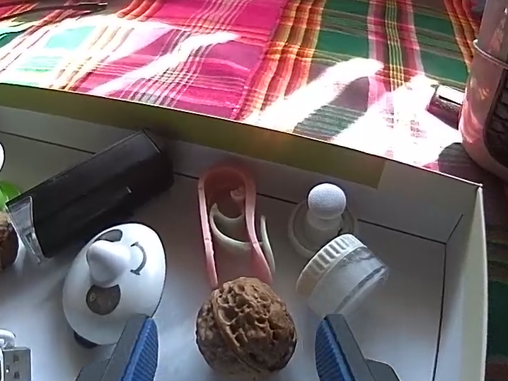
How wide is the walnut @ (245, 327), for grasping purposes?
27 mm wide.
Estimate depth: the walnut @ (245, 327).
116 mm, roughly.
Estimate the camera's range to the white knob @ (107, 260).
Estimated at 130 mm.
